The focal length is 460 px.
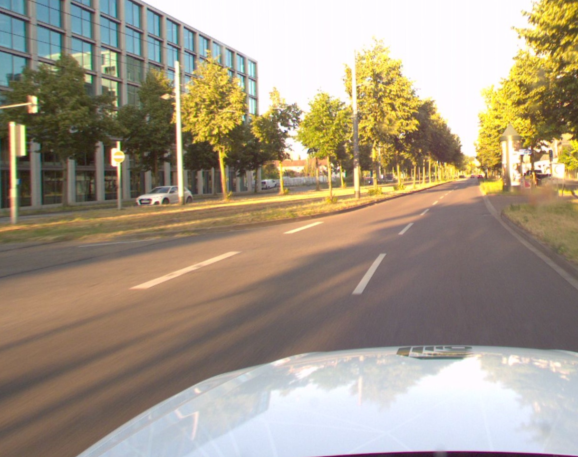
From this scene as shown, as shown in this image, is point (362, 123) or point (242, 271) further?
point (362, 123)

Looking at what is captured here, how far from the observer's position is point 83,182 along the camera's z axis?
59871 millimetres

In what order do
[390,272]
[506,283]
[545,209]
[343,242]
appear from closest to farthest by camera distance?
[506,283]
[390,272]
[343,242]
[545,209]

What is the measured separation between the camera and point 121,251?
11.3 m

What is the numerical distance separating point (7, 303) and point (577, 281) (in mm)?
7337

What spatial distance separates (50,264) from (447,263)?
714cm

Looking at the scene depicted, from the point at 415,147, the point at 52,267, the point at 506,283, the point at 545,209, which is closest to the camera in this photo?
the point at 506,283

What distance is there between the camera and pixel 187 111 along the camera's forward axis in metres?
34.1

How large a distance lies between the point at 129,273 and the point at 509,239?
24.5 ft

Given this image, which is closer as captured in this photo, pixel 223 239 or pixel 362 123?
pixel 223 239

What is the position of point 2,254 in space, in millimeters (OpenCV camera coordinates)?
(-5568, 405, 11869)

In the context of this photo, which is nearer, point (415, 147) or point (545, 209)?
point (545, 209)

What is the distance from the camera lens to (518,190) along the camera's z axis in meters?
31.8

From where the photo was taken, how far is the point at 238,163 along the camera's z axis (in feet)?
224

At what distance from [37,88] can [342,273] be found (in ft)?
124

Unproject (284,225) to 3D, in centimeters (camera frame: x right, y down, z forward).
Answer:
(-1, -11, 1532)

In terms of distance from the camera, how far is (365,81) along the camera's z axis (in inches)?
1166

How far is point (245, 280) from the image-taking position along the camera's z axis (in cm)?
744

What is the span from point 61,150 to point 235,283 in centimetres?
3622

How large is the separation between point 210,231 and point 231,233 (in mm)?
680

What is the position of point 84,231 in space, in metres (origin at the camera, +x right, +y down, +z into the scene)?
(-5.71, -0.04, 16.37)

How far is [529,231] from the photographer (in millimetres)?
9842

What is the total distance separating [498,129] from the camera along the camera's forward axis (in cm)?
3559
